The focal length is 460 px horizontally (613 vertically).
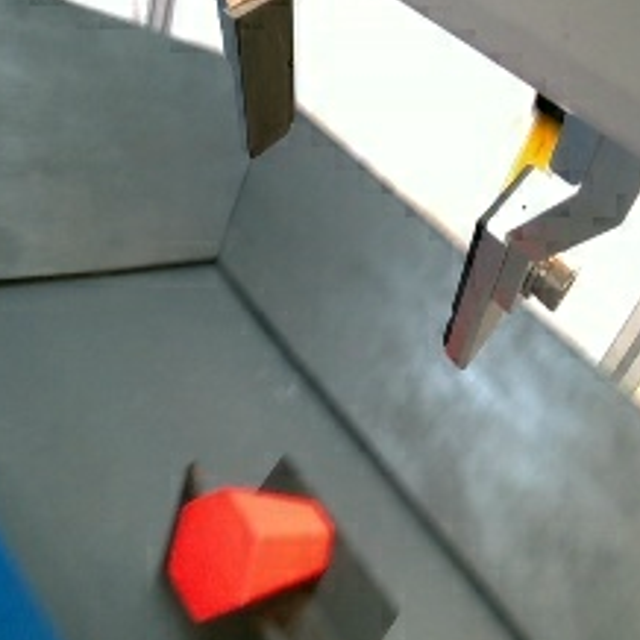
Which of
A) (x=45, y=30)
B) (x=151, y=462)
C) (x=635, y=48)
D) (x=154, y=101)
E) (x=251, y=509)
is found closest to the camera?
(x=635, y=48)

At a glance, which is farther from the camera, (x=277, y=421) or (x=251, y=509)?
(x=277, y=421)

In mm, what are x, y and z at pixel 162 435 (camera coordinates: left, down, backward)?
(127, 70, -373)

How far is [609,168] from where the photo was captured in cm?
8.8

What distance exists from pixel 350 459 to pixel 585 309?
31.8 cm

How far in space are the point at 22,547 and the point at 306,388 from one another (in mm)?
281

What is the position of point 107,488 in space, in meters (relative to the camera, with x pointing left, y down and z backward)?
(0.149, 0.089, -0.322)

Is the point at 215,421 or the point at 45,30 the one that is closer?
the point at 215,421

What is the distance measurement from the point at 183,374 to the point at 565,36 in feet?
1.33

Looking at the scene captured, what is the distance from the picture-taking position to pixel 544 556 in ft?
1.31

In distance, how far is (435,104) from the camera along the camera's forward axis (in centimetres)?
61.2

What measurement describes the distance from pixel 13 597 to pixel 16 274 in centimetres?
26.8

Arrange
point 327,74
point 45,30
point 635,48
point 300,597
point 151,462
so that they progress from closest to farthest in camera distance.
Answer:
point 635,48 → point 300,597 → point 151,462 → point 45,30 → point 327,74

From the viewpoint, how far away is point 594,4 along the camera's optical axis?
2.43 inches

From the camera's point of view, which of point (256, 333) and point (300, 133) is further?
point (300, 133)

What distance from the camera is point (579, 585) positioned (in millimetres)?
388

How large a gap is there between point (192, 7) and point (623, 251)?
81.4 centimetres

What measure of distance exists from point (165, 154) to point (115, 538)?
13.42 inches

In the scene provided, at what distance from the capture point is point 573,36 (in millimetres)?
65

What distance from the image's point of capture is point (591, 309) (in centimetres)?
53.4

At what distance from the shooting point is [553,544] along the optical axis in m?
0.40

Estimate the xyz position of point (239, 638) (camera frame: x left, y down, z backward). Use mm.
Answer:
(44, 131, -252)

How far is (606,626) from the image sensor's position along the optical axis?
37.5 centimetres
